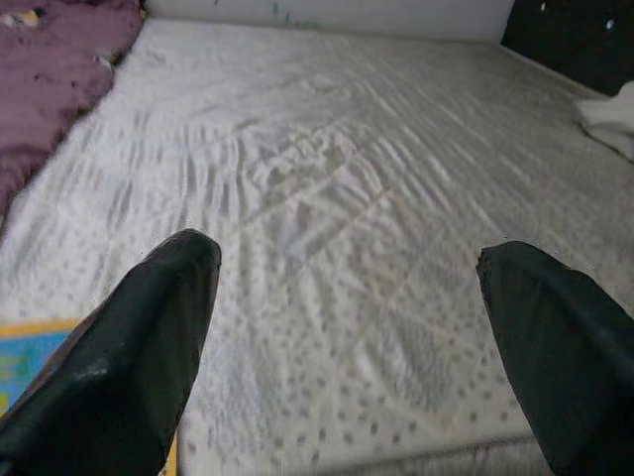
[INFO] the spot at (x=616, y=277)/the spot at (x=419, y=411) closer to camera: the spot at (x=419, y=411)
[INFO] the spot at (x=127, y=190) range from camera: 510 mm
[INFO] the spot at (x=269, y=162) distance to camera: 609 mm
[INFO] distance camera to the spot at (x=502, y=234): 530 mm
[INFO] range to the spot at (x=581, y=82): 1195 mm
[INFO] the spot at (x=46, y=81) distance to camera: 682 mm
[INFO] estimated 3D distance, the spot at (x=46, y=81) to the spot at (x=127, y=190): 348 mm
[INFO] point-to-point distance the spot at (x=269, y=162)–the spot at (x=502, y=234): 345 mm
